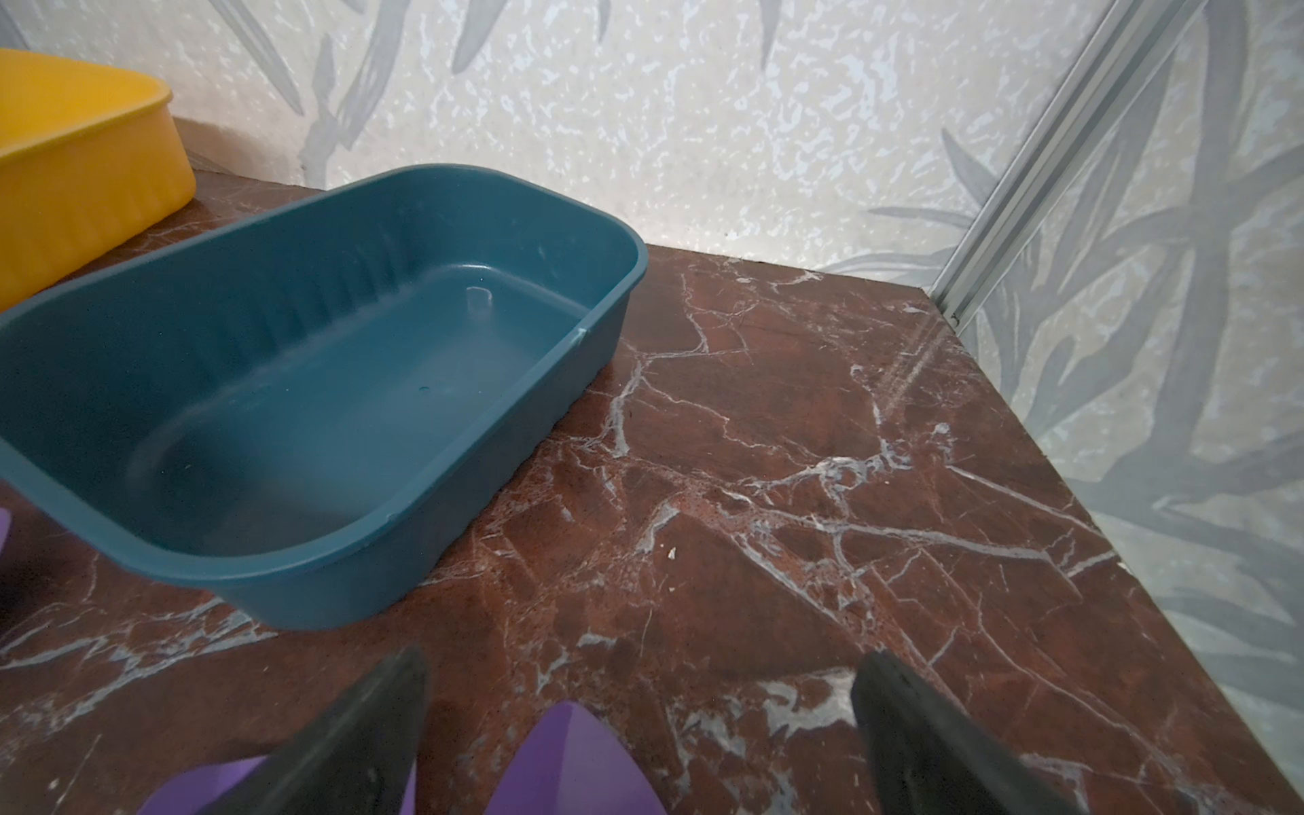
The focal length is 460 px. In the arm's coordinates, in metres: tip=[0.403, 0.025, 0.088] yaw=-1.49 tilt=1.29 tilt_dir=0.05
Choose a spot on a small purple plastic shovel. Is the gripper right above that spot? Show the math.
Small purple plastic shovel: pixel (571, 763)
Spot straight below the gripper: (611, 761)
Error right in the image ≈ -0.012 m
Error up in the image ≈ -0.001 m
Image right, in the arm's axes = (cos(yaw), sin(yaw)) = (cos(-1.49), sin(-1.49)) = (0.081, -0.997)
Image up, in the arm's axes = (-sin(yaw), cos(yaw)) = (0.997, 0.081)
Move = error right × image right + error up × image up = -0.012 × (0.081, -0.997) + (-0.001) × (0.997, 0.081) = (-0.002, 0.012) m
Goal = tip + move = (0.403, 0.025) + (-0.002, 0.012) = (0.401, 0.037) m
Length of the move = √((-0.002)² + 0.012²) = 0.012 m
Lined up (within 0.02 m)? 0.012 < 0.02, so yes
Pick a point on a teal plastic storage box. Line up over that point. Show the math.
Teal plastic storage box: pixel (394, 572)
Spot straight below the gripper: (611, 761)
Error right in the image ≈ -0.076 m
Error up in the image ≈ 0.040 m
Image right, in the arm's axes = (cos(yaw), sin(yaw)) = (cos(-1.49), sin(-1.49)) = (0.081, -0.997)
Image up, in the arm's axes = (-sin(yaw), cos(yaw)) = (0.997, 0.081)
Move = error right × image right + error up × image up = -0.076 × (0.081, -0.997) + 0.040 × (0.997, 0.081) = (0.034, 0.079) m
Goal = tip + move = (0.403, 0.025) + (0.034, 0.079) = (0.437, 0.104) m
Length of the move = √(0.034² + 0.079²) = 0.086 m
Lined up already (within 0.02 m)? 0.086 ≥ 0.02, so no
